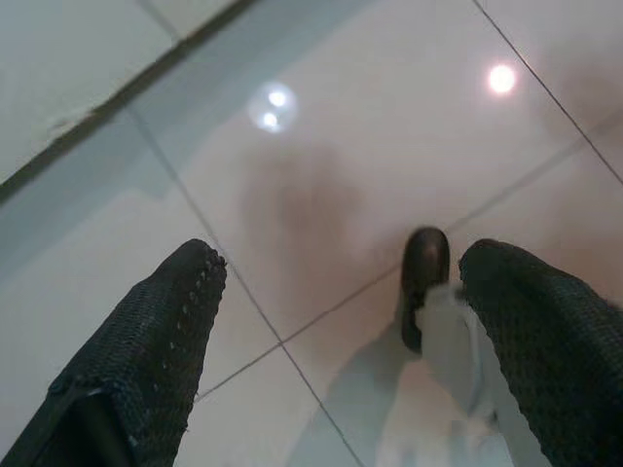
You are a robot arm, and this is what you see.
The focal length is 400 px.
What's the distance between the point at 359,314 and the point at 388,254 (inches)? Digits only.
4.2
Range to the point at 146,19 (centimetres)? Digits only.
52.6
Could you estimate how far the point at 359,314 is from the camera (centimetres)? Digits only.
62.1
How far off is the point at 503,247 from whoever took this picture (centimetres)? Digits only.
9.2
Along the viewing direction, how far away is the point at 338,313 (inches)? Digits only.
24.8
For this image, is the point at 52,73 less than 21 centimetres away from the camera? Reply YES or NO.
NO
